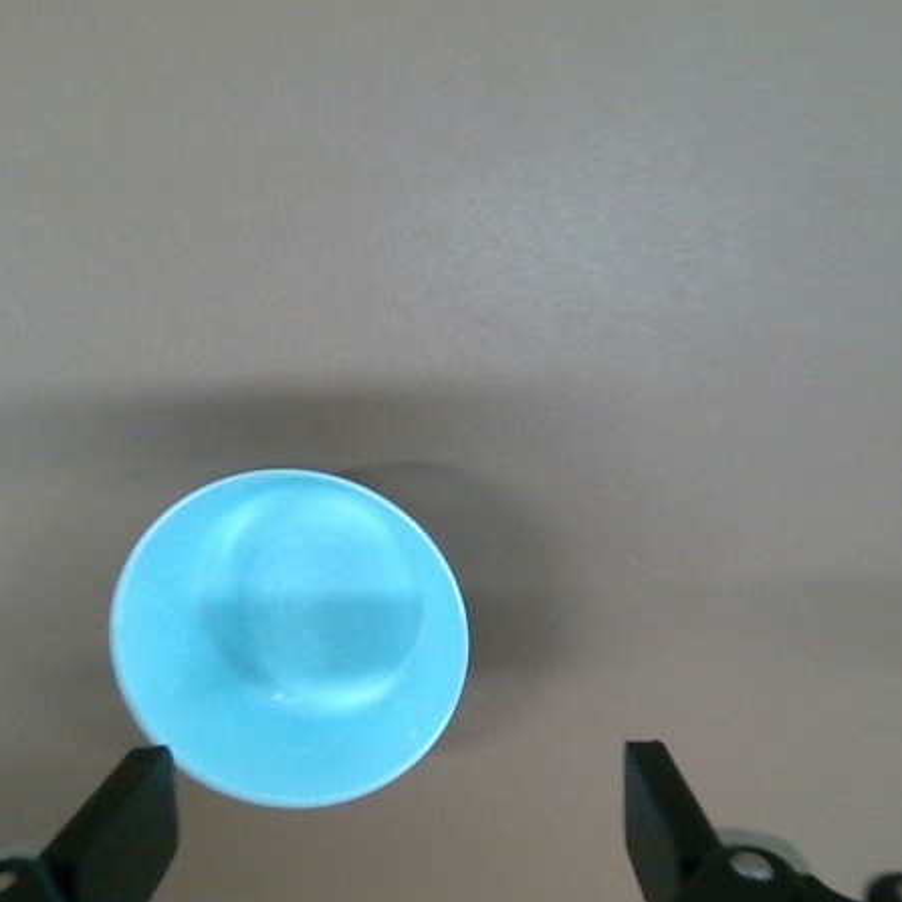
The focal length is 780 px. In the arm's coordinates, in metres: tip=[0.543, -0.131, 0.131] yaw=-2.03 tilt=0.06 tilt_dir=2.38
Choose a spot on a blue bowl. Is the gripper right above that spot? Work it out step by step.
Blue bowl: pixel (291, 638)
Where the gripper would land: (426, 587)
Offset right in the picture ≈ -0.056 m
Offset up in the picture ≈ -0.025 m
Picture right, in the arm's axes = (cos(yaw), sin(yaw)) = (cos(-2.03), sin(-2.03)) = (-0.443, -0.896)
Picture up, in the arm's axes = (-sin(yaw), cos(yaw)) = (0.896, -0.443)
Move = offset right × picture right + offset up × picture up = -0.056 × (-0.443, -0.896) + (-0.025) × (0.896, -0.443) = (0.002, 0.061) m
Goal = tip + move = (0.543, -0.131) + (0.002, 0.061) = (0.545, -0.070) m
Length of the move = √(0.002² + 0.061²) = 0.061 m
Lined up (within 0.02 m)? 0.061 ≥ 0.02, so no
